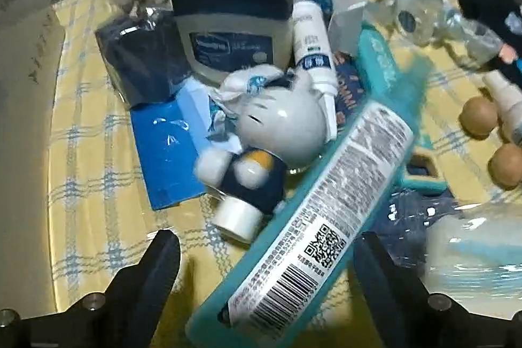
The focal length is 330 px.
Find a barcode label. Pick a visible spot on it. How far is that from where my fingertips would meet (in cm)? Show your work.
Where the fingertips would meet: pixel (264, 237), depth ≈ 13.1 cm
Barcode label: pixel (304, 254), depth ≈ 11.1 cm
Forward = object depth − fingertip depth = 11.1 − 13.1 = -2.0 cm
Right of the fingertips ≈ 1.4 cm
Down from the fingertips ≈ 0.1 cm
Distance = √(forward² + right² + down²) = √((-2.0)² + 1.4² + 0.1²) = 2.4 cm
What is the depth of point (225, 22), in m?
0.167
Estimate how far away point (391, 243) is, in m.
0.131
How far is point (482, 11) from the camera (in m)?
0.223
